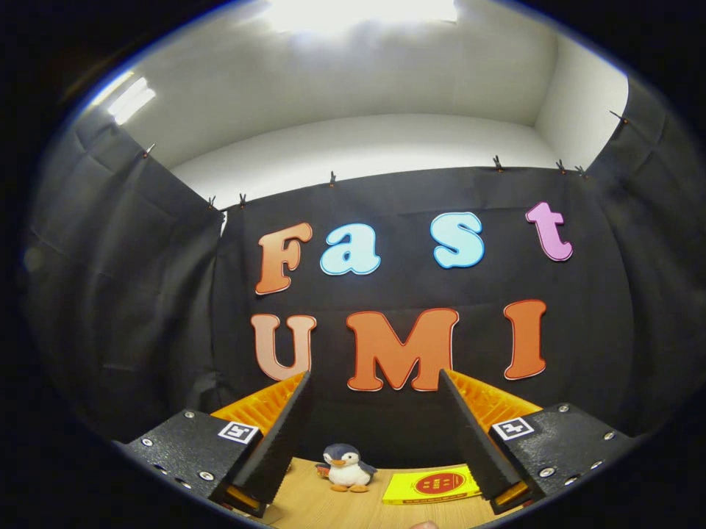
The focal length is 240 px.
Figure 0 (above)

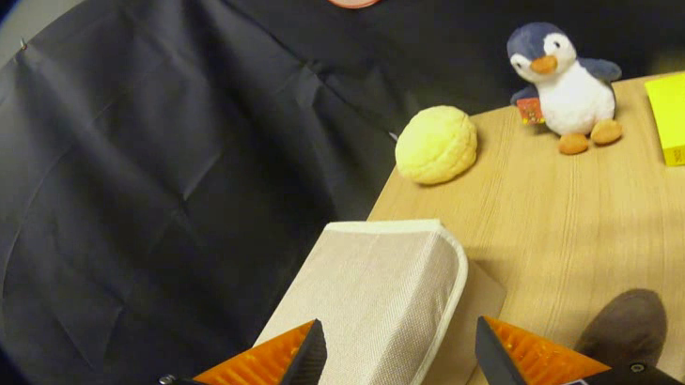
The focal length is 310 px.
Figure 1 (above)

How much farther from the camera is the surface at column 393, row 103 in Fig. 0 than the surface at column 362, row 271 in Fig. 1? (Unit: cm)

145.1 cm

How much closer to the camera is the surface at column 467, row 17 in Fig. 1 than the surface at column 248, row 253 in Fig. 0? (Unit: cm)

58.4 cm

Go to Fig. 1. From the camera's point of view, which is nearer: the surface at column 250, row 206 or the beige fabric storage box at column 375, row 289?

The beige fabric storage box at column 375, row 289

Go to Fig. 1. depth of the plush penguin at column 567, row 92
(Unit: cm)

33.9 cm

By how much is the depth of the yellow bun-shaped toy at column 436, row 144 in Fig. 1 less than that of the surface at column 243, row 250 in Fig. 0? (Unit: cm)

62.1 cm

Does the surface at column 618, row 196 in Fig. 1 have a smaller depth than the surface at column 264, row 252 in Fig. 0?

Yep

